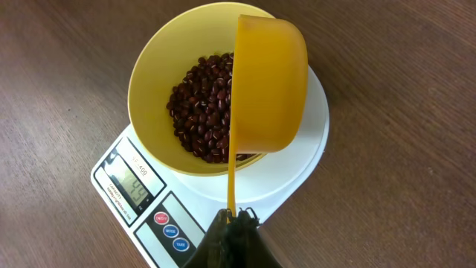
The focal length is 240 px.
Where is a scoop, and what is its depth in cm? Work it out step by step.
Position in the image: (270, 64)
Endpoints: (232, 115), (301, 118)
Size in the image = sqrt((301 - 232)^2 + (118 - 115)^2) = 69 px
True size: about 3.1 cm
Distance = focal length * true size / size in the image = 240 * 3.1 / 69 = 10.8 cm
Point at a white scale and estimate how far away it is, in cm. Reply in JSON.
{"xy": [164, 203], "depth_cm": 21.3}
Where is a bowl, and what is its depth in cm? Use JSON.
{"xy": [197, 36], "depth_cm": 18.5}
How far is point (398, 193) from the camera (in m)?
0.195
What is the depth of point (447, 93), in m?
0.203
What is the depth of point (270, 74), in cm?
10.1
